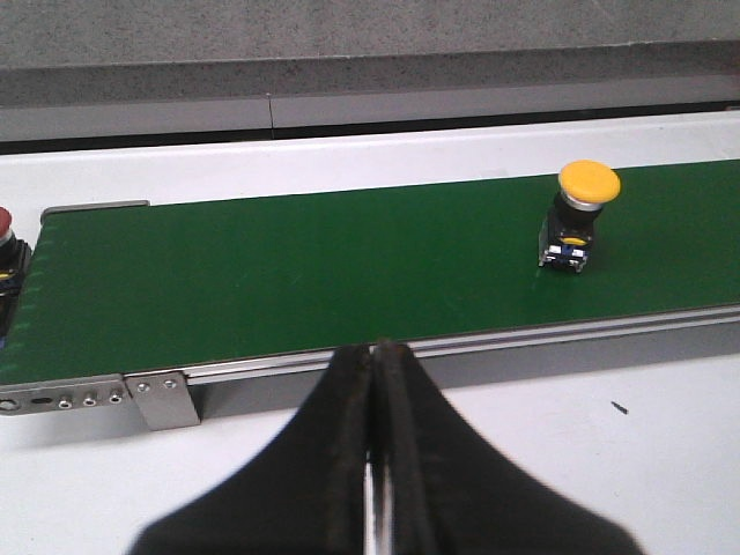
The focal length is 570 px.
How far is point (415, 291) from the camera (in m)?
0.39
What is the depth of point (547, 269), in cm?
40.5
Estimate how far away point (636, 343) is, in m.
0.45
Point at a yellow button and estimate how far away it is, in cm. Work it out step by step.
Pixel: (590, 182)
Endpoints: (560, 181), (619, 181)
Apparent span = 619 - 560 = 59 px
True span ≈ 3.6 cm
Distance = focal length * true span / apparent span = 570 * 3.6 / 59 = 34.8 cm
